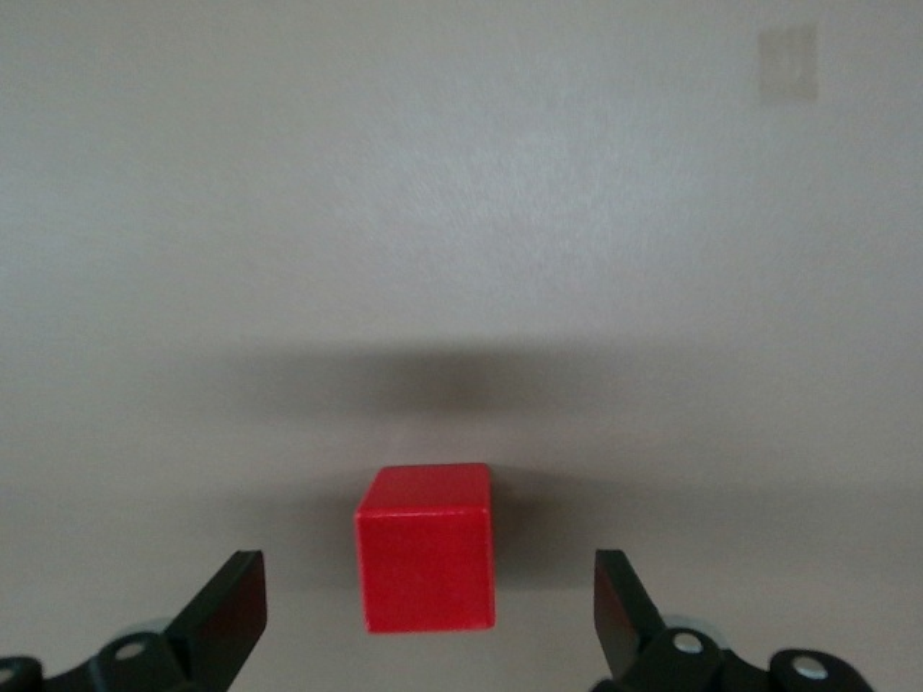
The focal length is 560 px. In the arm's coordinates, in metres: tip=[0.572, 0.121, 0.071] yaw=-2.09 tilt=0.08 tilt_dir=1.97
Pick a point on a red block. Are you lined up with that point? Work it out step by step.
Red block: pixel (424, 537)
Going straight down, the gripper lands at: (441, 514)
Offset right in the picture ≈ -0.006 m
Offset up in the picture ≈ -0.008 m
Picture right, in the arm's axes = (cos(yaw), sin(yaw)) = (cos(-2.09), sin(-2.09)) = (-0.496, -0.868)
Picture up, in the arm's axes = (-sin(yaw), cos(yaw)) = (0.868, -0.496)
Move = offset right * picture right + offset up * picture up = -0.006 * (-0.496, -0.868) + (-0.008) * (0.868, -0.496) = (-0.004, 0.009) m
Target = tip + move = (0.572, 0.121) + (-0.004, 0.009) = (0.568, 0.130) m
Length of the move = sqrt((-0.004)^2 + 0.009^2) = 0.010 m
Lined up (within 0.02 m)? 0.010 < 0.02, so yes
